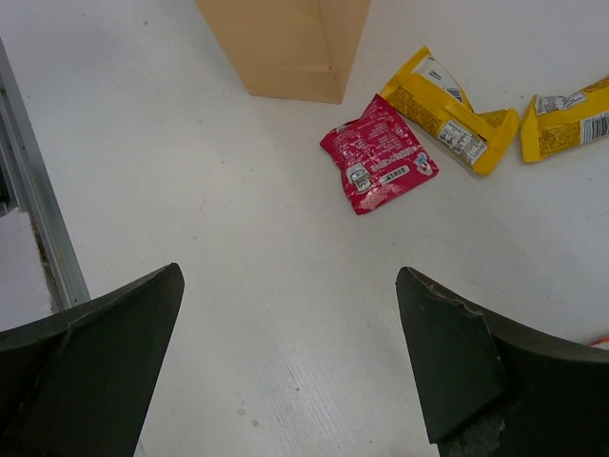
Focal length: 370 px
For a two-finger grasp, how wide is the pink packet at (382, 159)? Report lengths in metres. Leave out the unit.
0.083
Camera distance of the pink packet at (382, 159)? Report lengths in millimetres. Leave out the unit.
361
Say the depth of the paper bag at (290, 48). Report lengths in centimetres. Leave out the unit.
34.4
